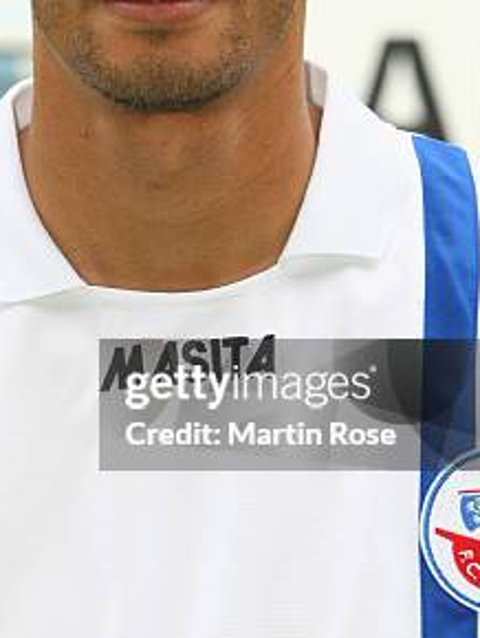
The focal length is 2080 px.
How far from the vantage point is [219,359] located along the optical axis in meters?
1.47

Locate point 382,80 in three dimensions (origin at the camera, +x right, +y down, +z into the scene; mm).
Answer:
(646, -1085, 9433)

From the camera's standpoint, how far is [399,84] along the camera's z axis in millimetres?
9360

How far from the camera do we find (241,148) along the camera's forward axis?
4.82 feet

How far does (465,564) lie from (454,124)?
7.88m

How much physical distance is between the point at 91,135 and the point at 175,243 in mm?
98

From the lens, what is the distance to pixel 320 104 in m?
1.58

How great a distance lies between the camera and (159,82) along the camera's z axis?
1.40 m

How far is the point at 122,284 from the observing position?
1466mm

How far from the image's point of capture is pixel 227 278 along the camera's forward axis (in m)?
1.47

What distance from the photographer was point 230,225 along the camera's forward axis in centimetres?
146

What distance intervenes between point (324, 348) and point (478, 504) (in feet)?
0.50

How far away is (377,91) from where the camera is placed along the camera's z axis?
30.9 feet

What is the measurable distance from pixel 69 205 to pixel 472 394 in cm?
32

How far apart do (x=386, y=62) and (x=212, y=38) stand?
8.14 metres

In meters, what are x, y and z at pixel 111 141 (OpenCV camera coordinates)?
(-0.09, -0.12, 1.46)

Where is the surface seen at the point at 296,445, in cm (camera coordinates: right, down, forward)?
(4, 9, 146)

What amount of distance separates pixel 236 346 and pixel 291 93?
0.19 meters
